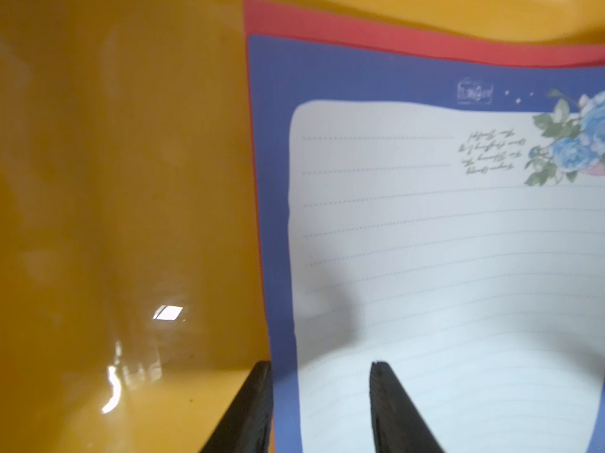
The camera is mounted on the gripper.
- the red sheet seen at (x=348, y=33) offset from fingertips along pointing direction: 28 millimeters
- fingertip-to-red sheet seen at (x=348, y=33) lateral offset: 8 millimeters to the right
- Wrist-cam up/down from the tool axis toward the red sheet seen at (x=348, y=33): Up
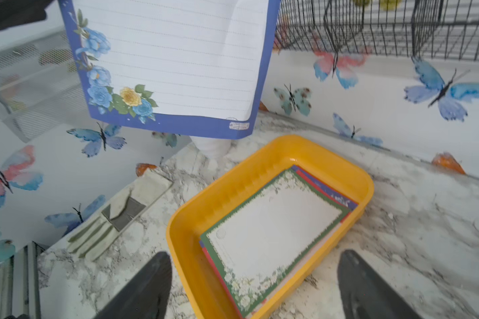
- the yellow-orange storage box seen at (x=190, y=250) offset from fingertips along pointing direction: 238 millimeters
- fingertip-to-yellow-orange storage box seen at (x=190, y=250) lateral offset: 117 millimeters to the left
